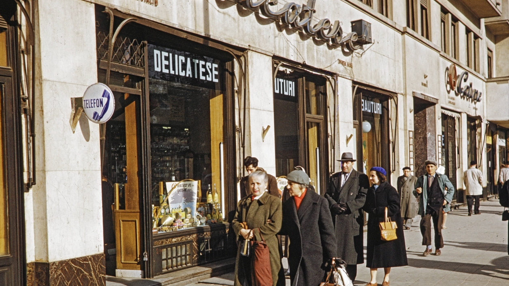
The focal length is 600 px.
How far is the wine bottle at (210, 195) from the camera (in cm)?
1046.9
